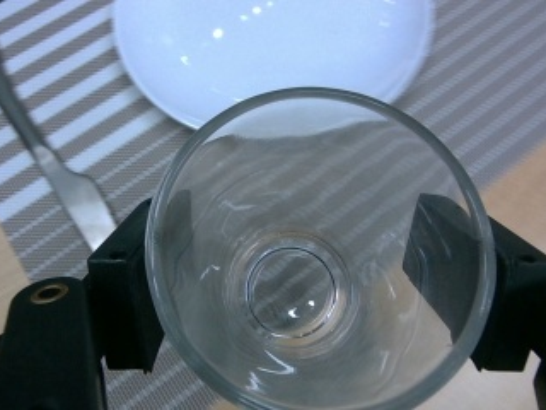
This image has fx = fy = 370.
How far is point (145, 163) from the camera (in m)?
0.225
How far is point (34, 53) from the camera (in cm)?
25.0
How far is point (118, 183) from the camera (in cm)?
22.1
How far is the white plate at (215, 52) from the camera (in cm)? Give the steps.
True size ≈ 18.4 cm
Edges: (123, 64), (420, 64)
Size in pixels = 420 - 123 = 297 px
Distance from the camera = focal length * true size / size in pixels = 370 * 18.4 / 297 = 22.9 cm
